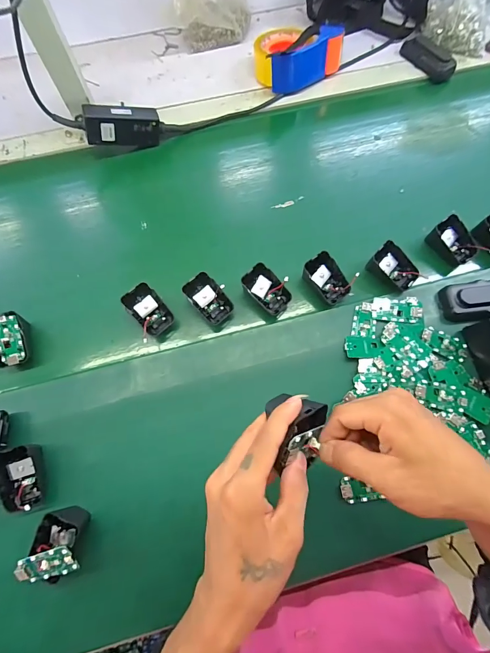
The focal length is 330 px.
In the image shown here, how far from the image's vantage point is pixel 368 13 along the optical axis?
687mm

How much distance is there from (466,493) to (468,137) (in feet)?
2.115

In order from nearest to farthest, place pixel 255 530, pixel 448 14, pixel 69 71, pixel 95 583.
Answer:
pixel 255 530 → pixel 95 583 → pixel 69 71 → pixel 448 14

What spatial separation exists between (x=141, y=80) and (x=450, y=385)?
756 mm

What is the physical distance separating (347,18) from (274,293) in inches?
25.97

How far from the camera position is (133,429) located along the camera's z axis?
0.418 metres

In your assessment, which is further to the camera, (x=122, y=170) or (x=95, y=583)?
(x=122, y=170)

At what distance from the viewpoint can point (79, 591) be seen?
1.189ft

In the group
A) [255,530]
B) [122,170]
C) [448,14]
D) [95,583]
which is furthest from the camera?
[448,14]

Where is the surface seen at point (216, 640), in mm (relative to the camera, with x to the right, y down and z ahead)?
(-18, 206, 221)

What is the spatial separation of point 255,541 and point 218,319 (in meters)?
0.289

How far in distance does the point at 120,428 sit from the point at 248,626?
0.860 ft

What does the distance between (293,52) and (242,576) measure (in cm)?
73.1

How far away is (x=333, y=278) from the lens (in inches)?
18.68

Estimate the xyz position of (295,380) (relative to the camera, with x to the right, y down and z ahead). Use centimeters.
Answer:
(6.7, 7.1, 43.9)

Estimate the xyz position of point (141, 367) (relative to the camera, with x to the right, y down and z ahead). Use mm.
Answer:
(-135, 53, 438)

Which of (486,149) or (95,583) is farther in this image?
(486,149)

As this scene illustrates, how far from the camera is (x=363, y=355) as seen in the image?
1.428 ft

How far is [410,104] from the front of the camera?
26.08 inches

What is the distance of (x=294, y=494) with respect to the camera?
24.6 centimetres

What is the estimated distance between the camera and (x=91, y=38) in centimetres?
68.6

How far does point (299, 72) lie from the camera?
1.962ft

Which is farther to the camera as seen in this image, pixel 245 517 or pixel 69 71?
pixel 69 71
